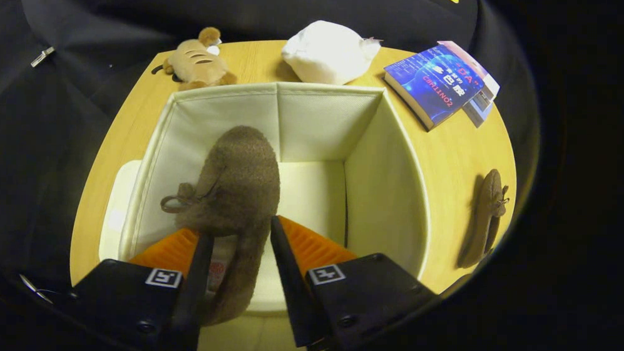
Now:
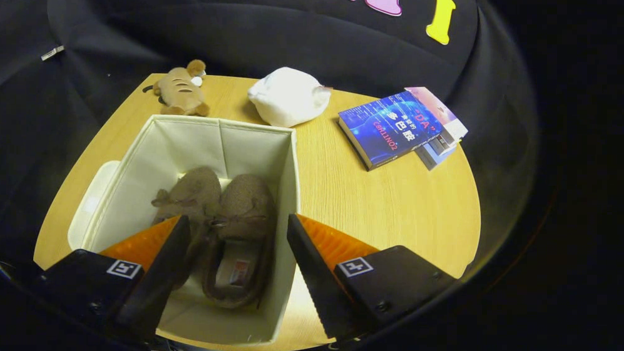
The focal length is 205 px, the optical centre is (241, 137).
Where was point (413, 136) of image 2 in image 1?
[462, 90]
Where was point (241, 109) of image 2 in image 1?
[274, 73]
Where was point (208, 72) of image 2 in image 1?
[223, 40]
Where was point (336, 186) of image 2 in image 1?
hidden
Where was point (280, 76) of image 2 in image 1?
[316, 30]
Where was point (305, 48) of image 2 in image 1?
[326, 4]
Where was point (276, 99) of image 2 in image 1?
[318, 56]
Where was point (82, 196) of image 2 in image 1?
[104, 208]
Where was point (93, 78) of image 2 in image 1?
[94, 73]
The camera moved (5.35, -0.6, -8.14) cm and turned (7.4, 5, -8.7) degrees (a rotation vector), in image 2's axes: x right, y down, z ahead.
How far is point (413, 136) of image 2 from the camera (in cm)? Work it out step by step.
Same point in image 1: (462, 90)
Lens distortion: too large to triangulate
Estimated depth ≈ 35.3 cm
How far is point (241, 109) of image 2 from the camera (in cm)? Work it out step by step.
Same point in image 1: (274, 73)
Lens distortion: too large to triangulate
Estimated depth ≈ 51.8 cm
